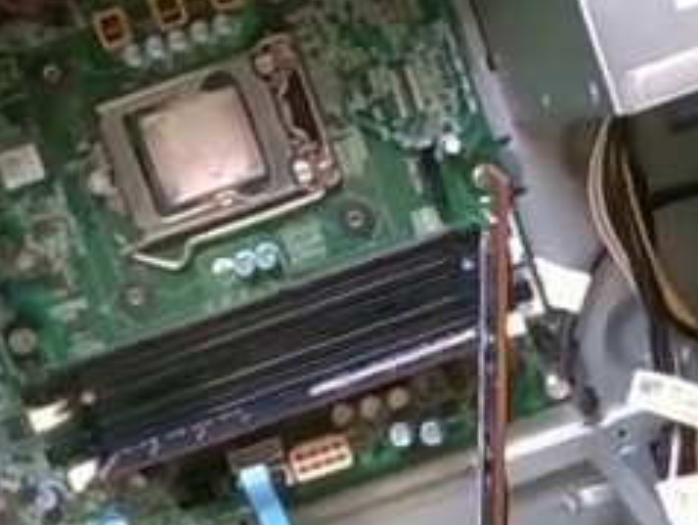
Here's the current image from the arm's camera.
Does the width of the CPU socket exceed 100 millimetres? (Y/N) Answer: N
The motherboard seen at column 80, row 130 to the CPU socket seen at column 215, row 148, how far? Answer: 44 millimetres
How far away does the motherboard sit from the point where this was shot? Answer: 367 millimetres
